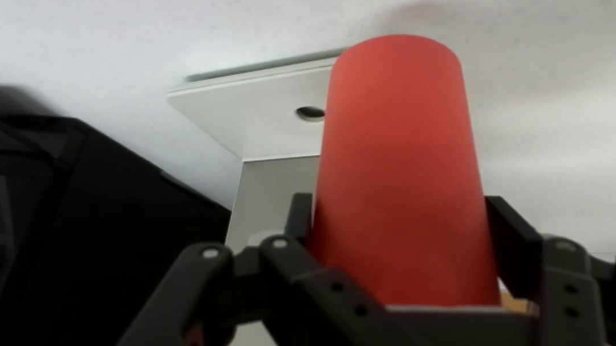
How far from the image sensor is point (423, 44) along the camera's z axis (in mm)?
180

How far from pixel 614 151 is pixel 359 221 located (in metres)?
0.27

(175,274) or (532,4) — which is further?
(532,4)

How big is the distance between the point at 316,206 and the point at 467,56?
138 millimetres

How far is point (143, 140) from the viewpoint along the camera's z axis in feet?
1.31

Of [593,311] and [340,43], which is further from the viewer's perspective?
[340,43]

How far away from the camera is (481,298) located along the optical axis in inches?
5.20

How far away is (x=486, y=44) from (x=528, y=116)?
0.08 meters

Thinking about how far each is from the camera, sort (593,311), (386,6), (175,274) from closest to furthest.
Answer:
(593,311)
(175,274)
(386,6)

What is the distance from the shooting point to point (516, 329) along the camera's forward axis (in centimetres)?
8.9

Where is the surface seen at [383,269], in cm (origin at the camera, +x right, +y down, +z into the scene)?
(2.4, 3.1, 13.2)

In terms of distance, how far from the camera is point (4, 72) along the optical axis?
321mm

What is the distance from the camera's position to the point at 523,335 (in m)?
0.09

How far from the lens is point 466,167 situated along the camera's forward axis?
0.511 feet

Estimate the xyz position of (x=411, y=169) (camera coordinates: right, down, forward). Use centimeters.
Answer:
(3.7, -0.1, 14.7)

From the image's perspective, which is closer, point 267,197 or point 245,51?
point 245,51

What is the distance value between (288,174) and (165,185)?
19.1 centimetres

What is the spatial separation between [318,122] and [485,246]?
0.16 meters

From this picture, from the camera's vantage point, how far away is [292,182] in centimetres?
33.0

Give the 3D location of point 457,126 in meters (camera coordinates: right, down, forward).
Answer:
(0.059, -0.019, 0.163)

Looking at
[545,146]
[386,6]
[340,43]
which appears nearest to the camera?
[386,6]

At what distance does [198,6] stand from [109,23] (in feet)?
0.21

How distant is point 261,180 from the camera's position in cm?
34.3
